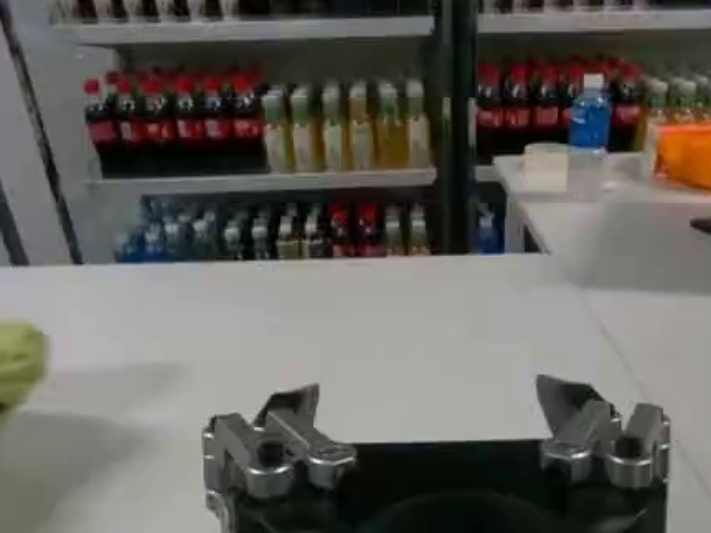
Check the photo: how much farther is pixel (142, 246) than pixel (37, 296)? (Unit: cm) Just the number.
86
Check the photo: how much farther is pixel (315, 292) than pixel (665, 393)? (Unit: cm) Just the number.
23
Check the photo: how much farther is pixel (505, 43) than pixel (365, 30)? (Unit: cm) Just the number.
22
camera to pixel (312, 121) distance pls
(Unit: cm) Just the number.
141
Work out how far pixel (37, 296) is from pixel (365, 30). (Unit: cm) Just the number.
94
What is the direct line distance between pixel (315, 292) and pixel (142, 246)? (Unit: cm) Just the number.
105
